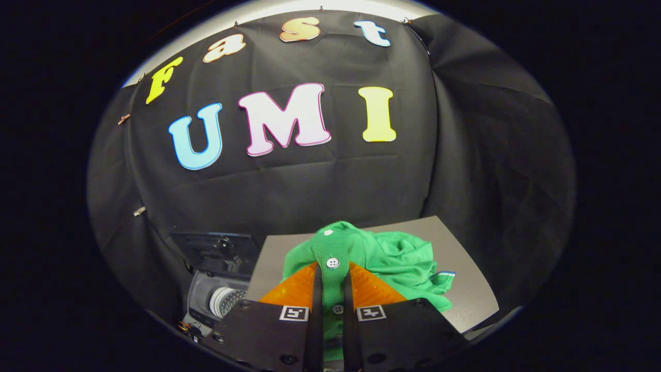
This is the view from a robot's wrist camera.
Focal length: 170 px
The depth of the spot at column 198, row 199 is 0.64 m.
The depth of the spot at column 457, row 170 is 0.61 m.
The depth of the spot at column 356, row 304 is 0.08 m.
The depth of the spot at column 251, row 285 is 0.22 m.
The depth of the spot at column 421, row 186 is 0.80 m.
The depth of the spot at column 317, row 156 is 0.68 m.
